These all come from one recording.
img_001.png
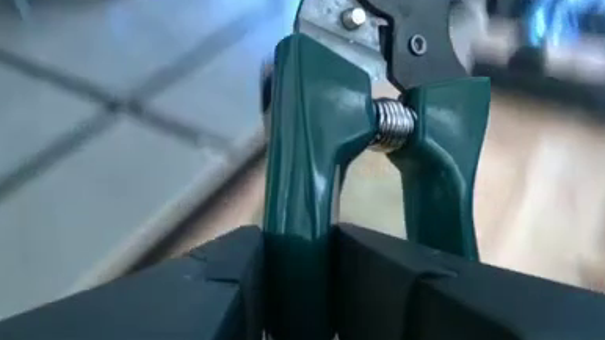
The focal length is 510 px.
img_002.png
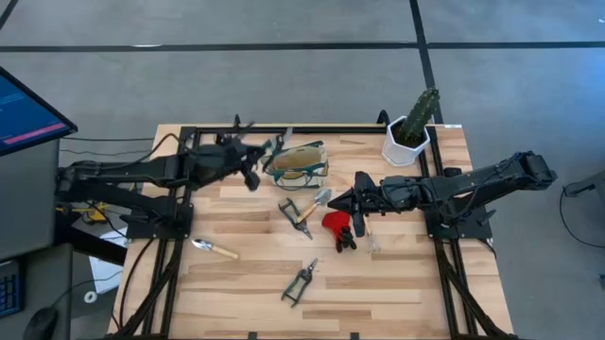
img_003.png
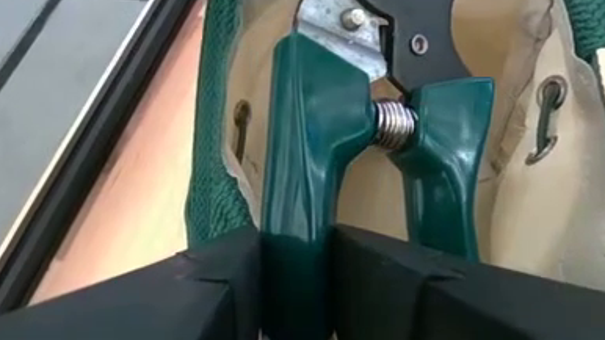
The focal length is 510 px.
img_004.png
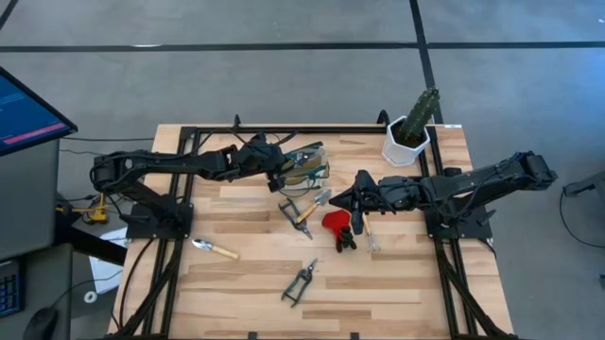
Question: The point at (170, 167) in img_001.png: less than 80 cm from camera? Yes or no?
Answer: No

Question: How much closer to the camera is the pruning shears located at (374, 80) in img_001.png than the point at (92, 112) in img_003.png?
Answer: 22 cm

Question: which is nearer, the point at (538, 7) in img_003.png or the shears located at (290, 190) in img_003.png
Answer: The shears located at (290, 190) in img_003.png

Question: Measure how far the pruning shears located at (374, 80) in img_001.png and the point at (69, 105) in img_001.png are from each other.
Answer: 242 cm

